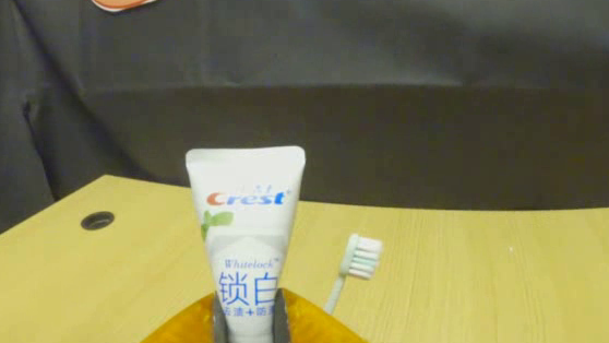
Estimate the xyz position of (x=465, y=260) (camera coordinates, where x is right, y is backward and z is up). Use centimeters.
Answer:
(18.3, -35.4, -11.5)

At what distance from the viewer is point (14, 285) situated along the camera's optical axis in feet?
1.024

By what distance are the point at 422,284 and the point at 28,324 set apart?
1.396ft

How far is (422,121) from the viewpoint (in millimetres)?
401

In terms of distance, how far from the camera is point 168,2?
45.4 centimetres

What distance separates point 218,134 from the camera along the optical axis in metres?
0.519

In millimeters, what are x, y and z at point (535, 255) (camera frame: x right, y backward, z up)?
(271, -332, -115)

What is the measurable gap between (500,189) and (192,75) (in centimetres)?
47.3

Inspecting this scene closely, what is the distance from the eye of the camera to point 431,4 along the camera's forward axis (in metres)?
0.336

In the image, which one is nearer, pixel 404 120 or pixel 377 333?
pixel 377 333

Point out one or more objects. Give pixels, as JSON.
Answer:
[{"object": "toothbrush", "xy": [358, 263]}]

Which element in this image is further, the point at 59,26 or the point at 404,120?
the point at 59,26

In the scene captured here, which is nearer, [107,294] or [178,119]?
[107,294]

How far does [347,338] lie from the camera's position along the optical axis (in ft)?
0.346

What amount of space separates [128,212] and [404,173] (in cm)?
40.7

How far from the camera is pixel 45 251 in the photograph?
0.387 metres

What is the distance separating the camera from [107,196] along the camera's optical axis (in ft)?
1.766

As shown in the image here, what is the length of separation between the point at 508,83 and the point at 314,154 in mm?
273
